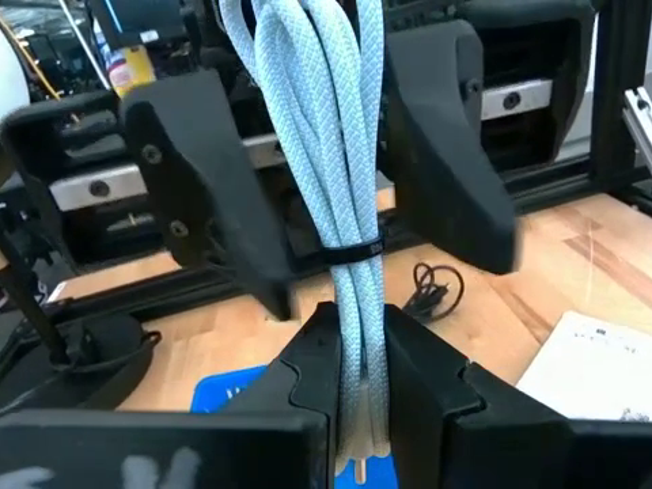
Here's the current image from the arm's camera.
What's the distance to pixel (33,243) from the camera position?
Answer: 261.1 centimetres
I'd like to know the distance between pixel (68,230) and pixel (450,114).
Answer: 12.0 centimetres
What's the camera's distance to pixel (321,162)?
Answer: 8.1 centimetres
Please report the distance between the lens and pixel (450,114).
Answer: 11.7 centimetres
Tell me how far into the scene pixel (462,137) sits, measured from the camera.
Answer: 11.2 centimetres
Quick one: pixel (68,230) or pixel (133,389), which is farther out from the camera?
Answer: Pixel (133,389)
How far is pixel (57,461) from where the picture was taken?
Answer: 3.5 centimetres
